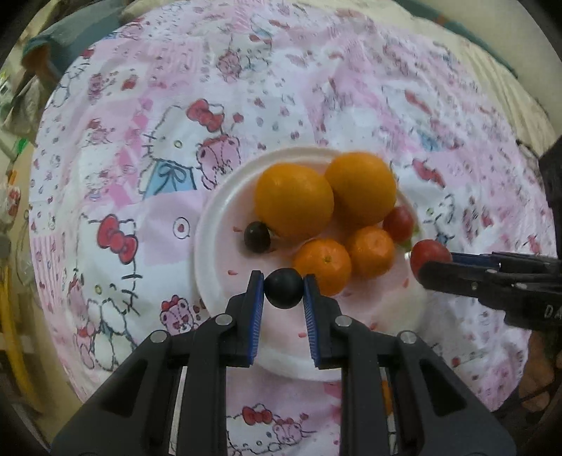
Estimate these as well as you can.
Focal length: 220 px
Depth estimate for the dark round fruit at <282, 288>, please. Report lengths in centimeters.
around 10.9 cm
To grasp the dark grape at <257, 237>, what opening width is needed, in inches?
around 0.8 in
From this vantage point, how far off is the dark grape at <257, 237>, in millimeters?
around 161 mm
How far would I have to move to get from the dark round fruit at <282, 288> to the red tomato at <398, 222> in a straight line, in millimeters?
around 119 mm
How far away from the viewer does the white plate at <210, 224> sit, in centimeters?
around 15.7 cm
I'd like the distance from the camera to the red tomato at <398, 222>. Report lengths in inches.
around 6.5 in
